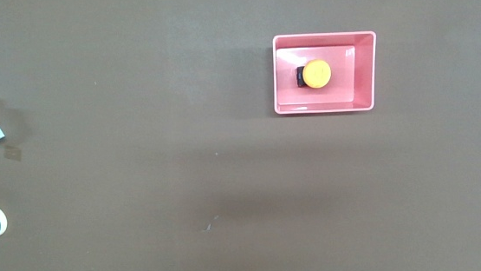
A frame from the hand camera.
In a horizontally flipped print of this photo, which half, left or right, should you tell a friend to check for the pink bin seen at column 347, row 51? Return JSON. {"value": "left"}
To hold on to the pink bin seen at column 347, row 51 with a single half-width crop, which side should I cut away, left or right? Return JSON. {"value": "left"}
